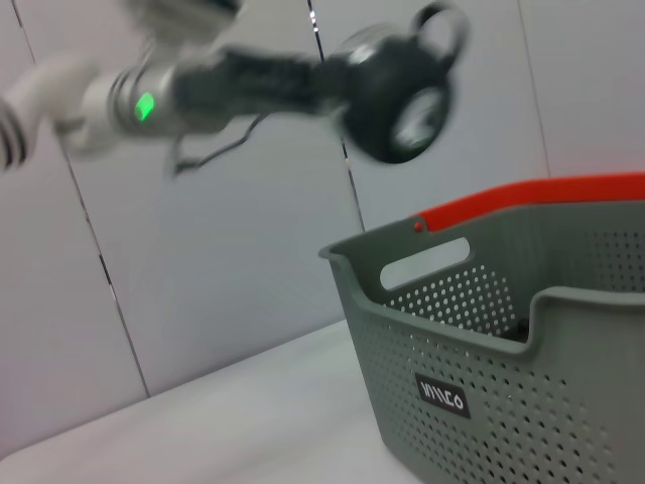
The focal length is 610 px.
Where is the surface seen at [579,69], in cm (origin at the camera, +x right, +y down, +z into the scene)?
(23.7, -16.5, 58.2)

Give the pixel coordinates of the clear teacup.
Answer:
(415,113)

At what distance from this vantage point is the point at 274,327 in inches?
36.79

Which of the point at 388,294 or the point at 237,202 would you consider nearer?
the point at 388,294

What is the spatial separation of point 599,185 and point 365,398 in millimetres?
329

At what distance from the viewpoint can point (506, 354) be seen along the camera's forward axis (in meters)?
0.343

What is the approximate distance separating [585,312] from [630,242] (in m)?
0.308

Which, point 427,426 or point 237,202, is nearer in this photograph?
point 427,426

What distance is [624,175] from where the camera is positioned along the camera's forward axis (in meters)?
0.547

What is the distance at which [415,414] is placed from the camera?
0.472 m

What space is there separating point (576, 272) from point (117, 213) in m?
0.589

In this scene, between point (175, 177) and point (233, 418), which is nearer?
point (233, 418)

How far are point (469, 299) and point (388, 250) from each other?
0.111 metres

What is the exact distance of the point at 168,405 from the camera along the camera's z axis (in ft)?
2.653

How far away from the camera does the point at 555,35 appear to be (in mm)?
595

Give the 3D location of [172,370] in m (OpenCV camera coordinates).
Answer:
(-0.225, 0.184, 0.884)

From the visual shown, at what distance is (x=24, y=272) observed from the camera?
2.657ft

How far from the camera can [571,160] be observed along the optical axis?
0.618 meters
